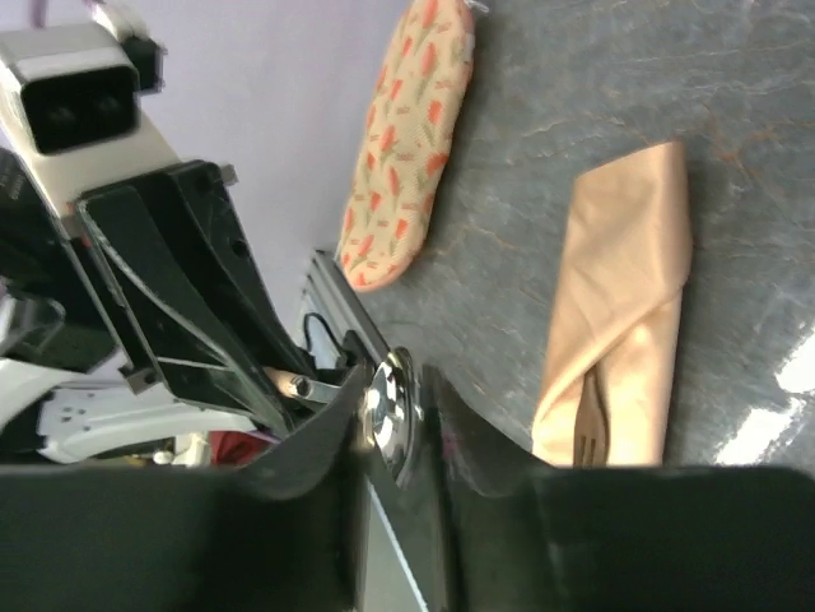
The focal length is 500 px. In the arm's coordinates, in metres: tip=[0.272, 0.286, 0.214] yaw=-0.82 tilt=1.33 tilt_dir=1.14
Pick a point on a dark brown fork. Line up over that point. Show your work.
Dark brown fork: pixel (590, 423)
Spot straight below the gripper: (732, 396)
Offset right in the image ≈ -0.080 m
Offset up in the image ≈ -0.012 m
Image right, in the arm's axes = (cos(yaw), sin(yaw)) = (cos(-0.82), sin(-0.82)) = (0.682, -0.731)
Image up, in the arm's axes = (-sin(yaw), cos(yaw)) = (0.731, 0.682)
Move = offset right · image right + offset up · image up = -0.080 · (0.682, -0.731) + (-0.012) · (0.731, 0.682) = (-0.063, 0.050) m
New position = tip + move = (0.272, 0.286) + (-0.063, 0.050) = (0.209, 0.336) m
Distance to move = √((-0.063)² + 0.050²) = 0.080 m
Lined up already (within 0.02 m)? 0.080 ≥ 0.02, so no
